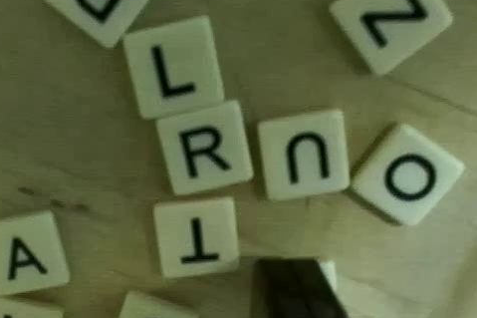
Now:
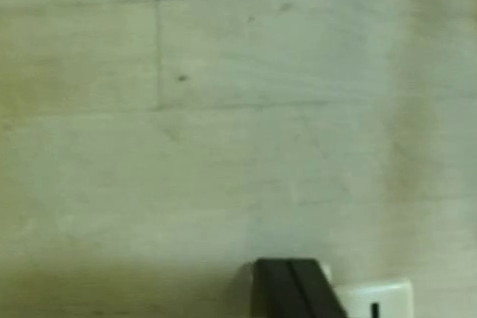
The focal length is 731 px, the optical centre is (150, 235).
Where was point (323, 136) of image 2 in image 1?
out of view
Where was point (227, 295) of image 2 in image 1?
out of view
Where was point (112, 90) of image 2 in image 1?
out of view
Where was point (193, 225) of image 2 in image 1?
out of view
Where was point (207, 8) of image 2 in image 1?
out of view
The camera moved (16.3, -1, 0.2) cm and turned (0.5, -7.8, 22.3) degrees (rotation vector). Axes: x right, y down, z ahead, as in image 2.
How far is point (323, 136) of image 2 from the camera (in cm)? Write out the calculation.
In image 1: out of view, so can't triangulate
Depth ≈ 16.2 cm
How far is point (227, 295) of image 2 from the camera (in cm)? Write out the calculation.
In image 1: out of view, so can't triangulate
Depth ≈ 17.7 cm
